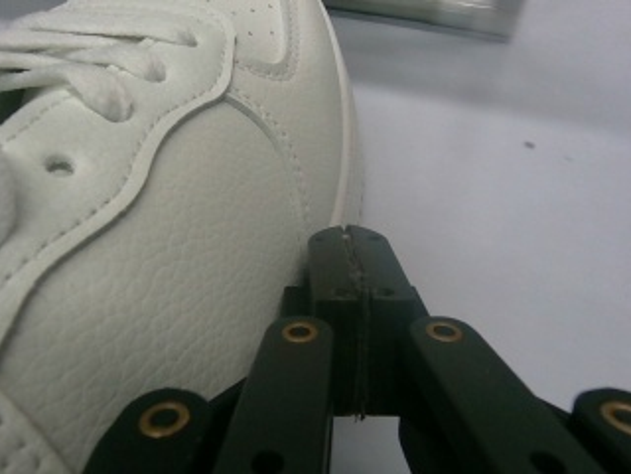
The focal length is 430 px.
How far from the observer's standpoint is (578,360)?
0.128 m

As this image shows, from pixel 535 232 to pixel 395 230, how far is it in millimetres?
47

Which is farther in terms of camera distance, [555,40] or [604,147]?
[555,40]

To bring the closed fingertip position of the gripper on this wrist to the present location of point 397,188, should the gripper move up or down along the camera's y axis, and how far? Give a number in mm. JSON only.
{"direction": "up", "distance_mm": 26}

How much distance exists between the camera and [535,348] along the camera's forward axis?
13.0 centimetres

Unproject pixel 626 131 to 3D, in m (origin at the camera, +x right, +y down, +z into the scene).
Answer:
(0.115, -0.039, 0.160)

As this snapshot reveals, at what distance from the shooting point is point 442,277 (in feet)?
0.459

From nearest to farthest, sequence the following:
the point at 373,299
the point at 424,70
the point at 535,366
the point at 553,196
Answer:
the point at 373,299 → the point at 535,366 → the point at 553,196 → the point at 424,70

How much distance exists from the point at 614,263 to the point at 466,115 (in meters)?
0.072

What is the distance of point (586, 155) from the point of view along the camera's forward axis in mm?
157

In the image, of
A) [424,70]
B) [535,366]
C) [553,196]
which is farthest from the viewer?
[424,70]

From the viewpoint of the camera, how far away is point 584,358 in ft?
0.420

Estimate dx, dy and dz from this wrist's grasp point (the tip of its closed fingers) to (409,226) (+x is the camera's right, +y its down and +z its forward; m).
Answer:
(0.026, -0.012, 0.036)

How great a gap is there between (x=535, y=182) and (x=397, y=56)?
0.078 meters

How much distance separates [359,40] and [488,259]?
111mm

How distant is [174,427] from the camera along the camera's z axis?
54 millimetres

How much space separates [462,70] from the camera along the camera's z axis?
0.577ft

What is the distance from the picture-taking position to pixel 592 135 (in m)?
0.160

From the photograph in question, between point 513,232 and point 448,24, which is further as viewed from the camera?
point 448,24

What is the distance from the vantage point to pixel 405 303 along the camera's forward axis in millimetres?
78

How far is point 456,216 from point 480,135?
0.119ft

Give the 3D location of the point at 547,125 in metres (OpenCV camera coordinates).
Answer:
(0.087, -0.042, 0.163)

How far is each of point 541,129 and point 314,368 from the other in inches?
5.65

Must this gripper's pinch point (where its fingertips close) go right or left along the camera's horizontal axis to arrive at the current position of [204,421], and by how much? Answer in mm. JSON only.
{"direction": "left", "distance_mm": 21}

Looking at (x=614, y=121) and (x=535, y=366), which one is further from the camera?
(x=614, y=121)

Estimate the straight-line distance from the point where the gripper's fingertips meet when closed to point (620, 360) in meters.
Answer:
0.089

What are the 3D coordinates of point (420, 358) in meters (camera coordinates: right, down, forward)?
(0.016, 0.019, 0.066)
